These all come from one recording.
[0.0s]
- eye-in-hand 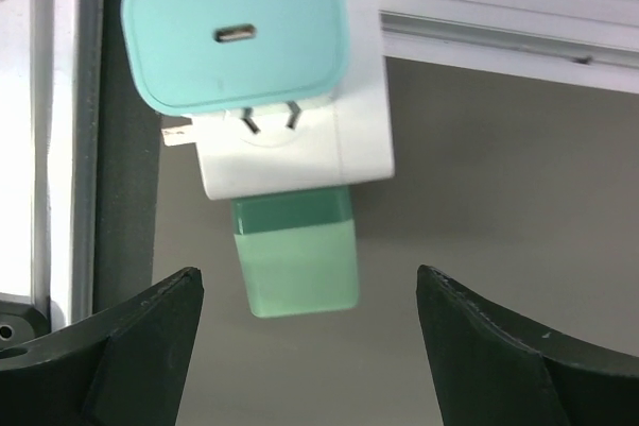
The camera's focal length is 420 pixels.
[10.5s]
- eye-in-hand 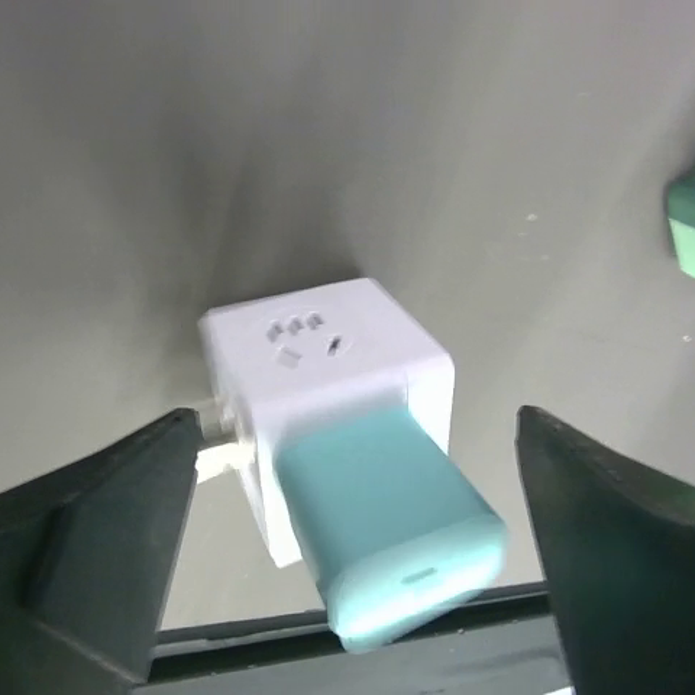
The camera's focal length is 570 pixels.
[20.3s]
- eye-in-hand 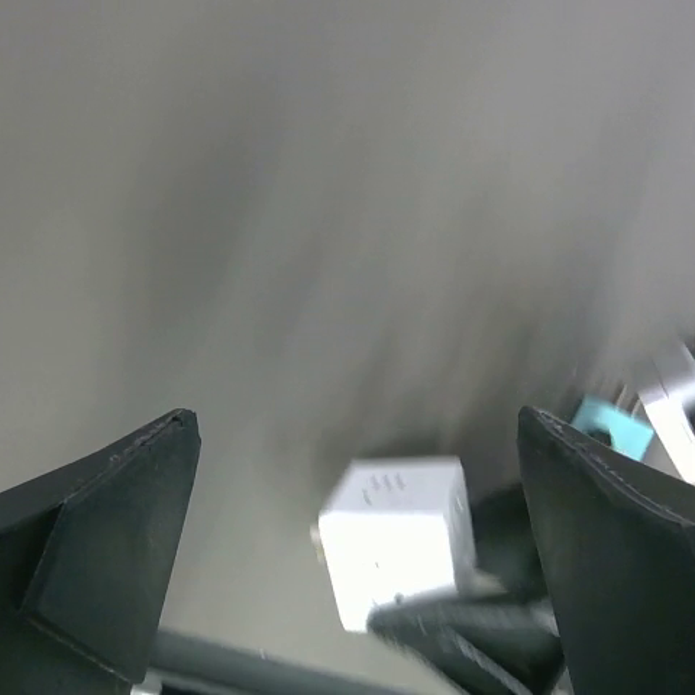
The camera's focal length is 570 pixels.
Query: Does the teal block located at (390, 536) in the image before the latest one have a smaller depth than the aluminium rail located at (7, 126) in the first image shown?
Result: Yes
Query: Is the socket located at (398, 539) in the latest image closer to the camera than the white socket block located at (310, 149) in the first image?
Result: No
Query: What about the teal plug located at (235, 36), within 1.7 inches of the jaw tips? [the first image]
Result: No
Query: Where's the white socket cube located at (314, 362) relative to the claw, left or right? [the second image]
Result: left
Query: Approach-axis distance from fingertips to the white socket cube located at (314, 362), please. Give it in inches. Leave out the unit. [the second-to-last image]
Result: 0.5
